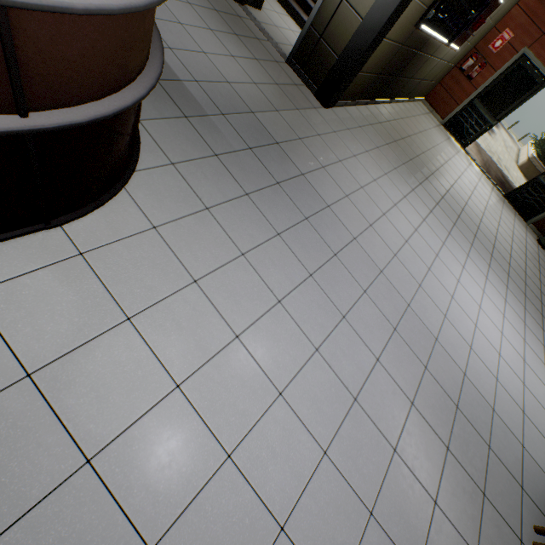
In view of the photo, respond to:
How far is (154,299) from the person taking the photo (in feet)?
5.82

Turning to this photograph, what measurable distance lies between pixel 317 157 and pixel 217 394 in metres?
3.20

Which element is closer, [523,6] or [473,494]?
[473,494]

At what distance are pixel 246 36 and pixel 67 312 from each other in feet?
16.0

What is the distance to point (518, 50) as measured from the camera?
698 centimetres

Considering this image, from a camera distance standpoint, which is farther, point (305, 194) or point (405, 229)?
point (405, 229)

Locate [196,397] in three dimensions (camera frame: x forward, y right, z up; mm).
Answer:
(1638, -458, -750)

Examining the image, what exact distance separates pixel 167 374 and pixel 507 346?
4.76m

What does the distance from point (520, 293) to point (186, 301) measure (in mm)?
6424

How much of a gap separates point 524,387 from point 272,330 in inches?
155

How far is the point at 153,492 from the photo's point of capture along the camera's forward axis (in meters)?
1.35

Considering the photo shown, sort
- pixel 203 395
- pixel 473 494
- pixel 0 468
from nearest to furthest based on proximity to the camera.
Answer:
pixel 0 468 < pixel 203 395 < pixel 473 494

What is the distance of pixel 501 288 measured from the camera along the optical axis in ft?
16.2

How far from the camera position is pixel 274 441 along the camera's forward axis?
5.74ft

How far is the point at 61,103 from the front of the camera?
1.14m

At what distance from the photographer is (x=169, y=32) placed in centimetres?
325

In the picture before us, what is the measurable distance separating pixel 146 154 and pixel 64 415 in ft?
6.31

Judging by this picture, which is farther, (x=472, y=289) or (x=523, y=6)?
(x=523, y=6)

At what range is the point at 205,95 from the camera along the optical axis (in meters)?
3.04

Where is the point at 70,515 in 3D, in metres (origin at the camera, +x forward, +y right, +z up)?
(1.18, -0.88, -1.06)

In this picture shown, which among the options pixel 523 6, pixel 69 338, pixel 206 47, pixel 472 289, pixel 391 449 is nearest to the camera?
pixel 69 338

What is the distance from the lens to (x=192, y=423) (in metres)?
1.57

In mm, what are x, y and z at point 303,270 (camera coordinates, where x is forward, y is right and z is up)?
(2582, 295, 20)
